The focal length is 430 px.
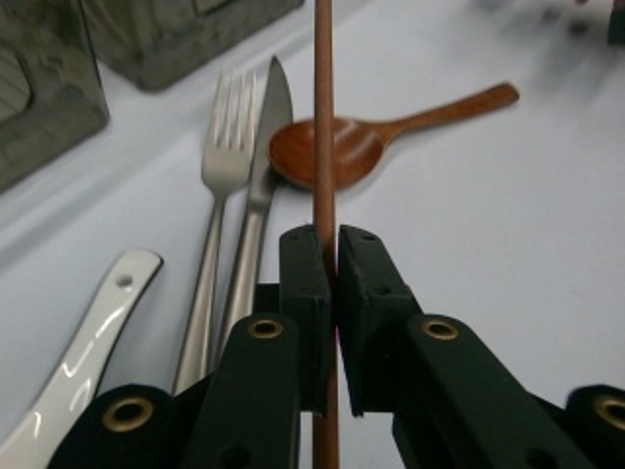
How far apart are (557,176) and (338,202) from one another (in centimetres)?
13.6

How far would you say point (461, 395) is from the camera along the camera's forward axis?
0.191 ft

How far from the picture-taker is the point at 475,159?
0.25m

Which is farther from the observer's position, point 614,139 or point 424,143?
point 614,139

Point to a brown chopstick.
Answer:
(323,118)

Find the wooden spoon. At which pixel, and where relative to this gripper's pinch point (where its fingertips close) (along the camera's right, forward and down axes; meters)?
[364, 137], offset (0.022, 0.099, -0.056)

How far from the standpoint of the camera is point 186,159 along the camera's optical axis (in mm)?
206

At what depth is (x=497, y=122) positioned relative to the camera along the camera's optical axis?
0.27 meters

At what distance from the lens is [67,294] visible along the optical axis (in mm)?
158

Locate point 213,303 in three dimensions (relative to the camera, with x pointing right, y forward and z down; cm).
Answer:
(-3.9, 16.6, 2.7)

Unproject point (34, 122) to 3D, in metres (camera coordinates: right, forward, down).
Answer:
(-0.115, 0.168, -0.046)

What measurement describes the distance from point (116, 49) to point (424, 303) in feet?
0.65

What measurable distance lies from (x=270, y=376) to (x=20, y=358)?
0.13m

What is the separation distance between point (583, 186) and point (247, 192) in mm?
192

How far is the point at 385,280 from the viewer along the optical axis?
84 mm

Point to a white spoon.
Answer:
[84, 352]

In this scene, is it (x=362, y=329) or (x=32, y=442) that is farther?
(x=32, y=442)

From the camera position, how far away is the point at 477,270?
0.20 meters

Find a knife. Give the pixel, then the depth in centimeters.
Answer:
(260, 196), 19.7 centimeters

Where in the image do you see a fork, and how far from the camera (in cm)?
(215,225), 18.2 cm

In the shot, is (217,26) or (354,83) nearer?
(217,26)

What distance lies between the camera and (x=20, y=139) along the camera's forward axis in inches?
6.56
